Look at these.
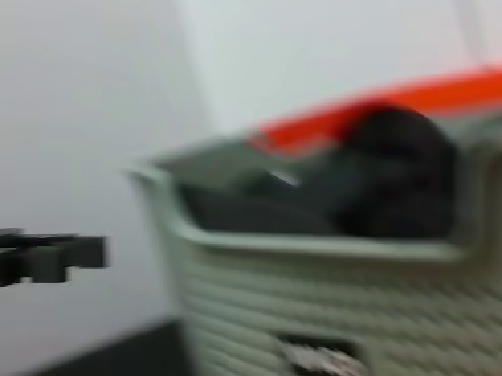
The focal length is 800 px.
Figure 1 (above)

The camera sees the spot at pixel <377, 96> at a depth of 65.2 centimetres.
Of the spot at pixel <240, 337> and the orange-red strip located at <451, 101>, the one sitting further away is the orange-red strip located at <451, 101>.
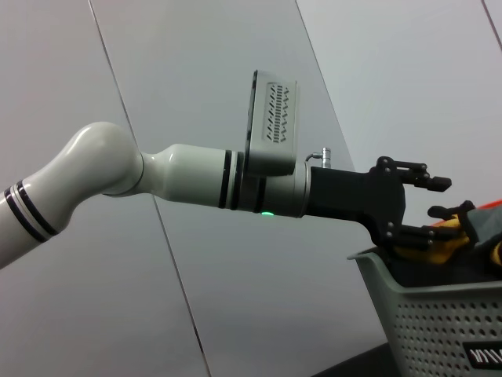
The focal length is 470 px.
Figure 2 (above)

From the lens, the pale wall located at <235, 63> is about 83.2 centimetres away.
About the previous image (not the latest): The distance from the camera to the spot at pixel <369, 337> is 34.5 centimetres.
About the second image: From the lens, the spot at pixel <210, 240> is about 75.6 centimetres away.
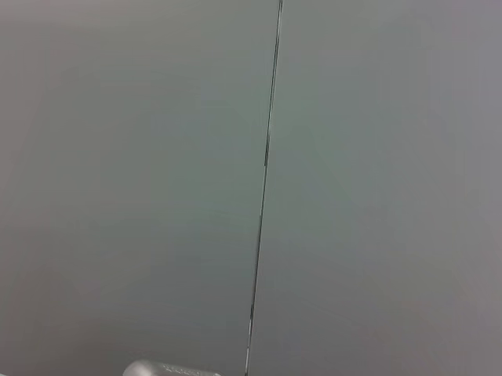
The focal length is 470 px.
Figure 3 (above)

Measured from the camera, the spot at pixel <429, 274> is 63.0 centimetres away.
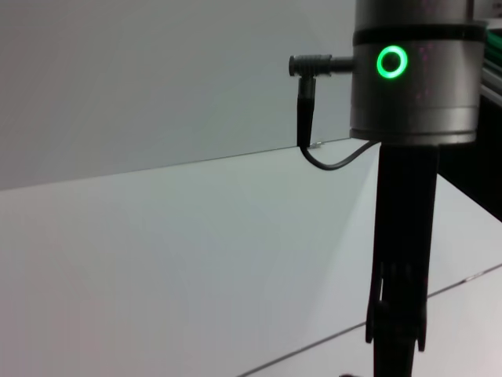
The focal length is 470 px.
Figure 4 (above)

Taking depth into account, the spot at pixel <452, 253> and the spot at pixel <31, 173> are 60.6 centimetres apart.
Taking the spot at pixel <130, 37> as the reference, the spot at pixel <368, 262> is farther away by 9.9 centimetres.
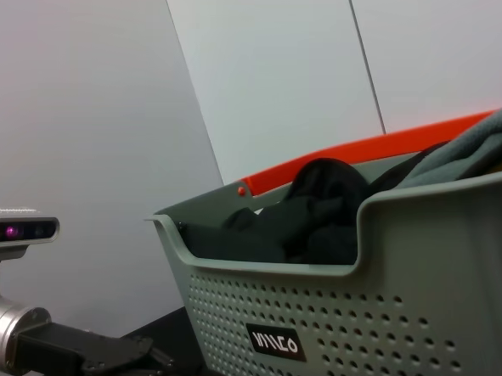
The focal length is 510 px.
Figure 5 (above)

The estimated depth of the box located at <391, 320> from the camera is 26.1 centimetres.
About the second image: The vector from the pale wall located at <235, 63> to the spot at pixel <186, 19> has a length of 10.9 centimetres.
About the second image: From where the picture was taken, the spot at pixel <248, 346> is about 73.9 centimetres away.
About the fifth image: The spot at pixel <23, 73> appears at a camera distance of 68.2 centimetres.
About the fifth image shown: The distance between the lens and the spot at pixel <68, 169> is 70.5 centimetres.
